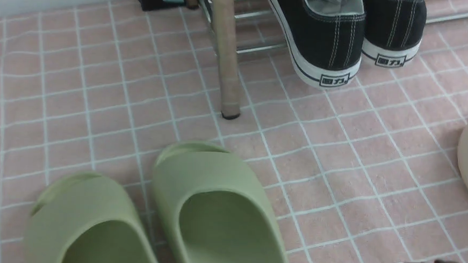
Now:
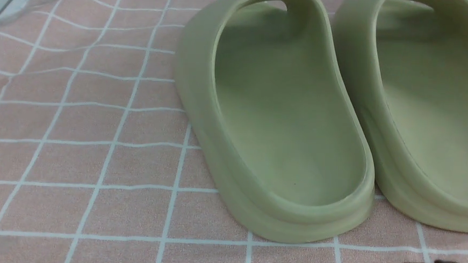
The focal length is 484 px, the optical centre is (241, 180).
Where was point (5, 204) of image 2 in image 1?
out of view
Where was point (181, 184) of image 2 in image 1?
out of view
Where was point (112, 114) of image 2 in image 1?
out of view
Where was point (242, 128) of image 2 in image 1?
out of view
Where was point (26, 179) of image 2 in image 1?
out of view
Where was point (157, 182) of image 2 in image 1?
out of view
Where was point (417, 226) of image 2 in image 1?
out of view
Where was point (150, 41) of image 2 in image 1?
out of view
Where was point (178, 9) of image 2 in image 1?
[15, 177]
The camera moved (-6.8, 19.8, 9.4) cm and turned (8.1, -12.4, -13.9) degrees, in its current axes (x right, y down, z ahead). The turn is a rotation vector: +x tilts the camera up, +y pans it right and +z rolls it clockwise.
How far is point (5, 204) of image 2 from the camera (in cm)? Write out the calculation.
In image 1: out of view, so can't triangulate
Depth by eye ≈ 29.9 cm
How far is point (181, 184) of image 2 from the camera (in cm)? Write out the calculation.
In image 1: out of view, so can't triangulate
Depth by eye ≈ 30.7 cm
